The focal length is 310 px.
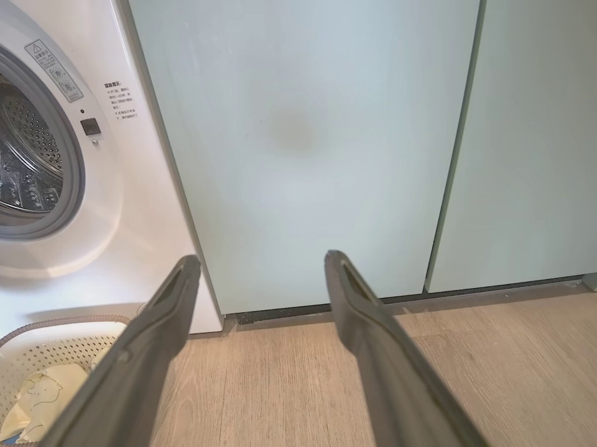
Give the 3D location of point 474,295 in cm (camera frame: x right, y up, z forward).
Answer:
(38.4, -15.9, 70.8)

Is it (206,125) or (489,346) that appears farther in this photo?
(489,346)

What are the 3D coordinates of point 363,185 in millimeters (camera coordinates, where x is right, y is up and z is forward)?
(100, 59, 494)

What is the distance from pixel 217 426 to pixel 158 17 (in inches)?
24.56

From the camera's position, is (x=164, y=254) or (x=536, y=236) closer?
(x=164, y=254)

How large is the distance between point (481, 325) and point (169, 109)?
72.4 centimetres

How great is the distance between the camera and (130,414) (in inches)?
2.26

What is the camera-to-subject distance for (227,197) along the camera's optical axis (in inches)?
18.66

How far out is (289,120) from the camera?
422 mm

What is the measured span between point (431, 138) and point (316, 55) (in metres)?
0.208

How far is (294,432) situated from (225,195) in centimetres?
40.9

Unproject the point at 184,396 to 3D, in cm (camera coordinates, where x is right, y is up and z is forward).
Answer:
(-21.7, -33.1, 55.9)

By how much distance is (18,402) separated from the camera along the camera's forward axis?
19.00 inches

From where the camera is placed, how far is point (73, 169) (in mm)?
431

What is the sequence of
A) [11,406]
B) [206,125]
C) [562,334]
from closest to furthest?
[206,125] < [11,406] < [562,334]

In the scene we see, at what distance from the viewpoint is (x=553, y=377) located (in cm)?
57.3

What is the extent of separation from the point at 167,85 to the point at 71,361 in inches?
23.03

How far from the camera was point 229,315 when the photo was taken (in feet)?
2.260

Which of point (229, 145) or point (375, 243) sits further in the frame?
point (375, 243)

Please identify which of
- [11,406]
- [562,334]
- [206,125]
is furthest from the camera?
[562,334]

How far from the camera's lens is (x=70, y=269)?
521 mm

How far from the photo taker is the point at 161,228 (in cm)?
48.8

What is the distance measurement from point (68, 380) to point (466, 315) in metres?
0.824
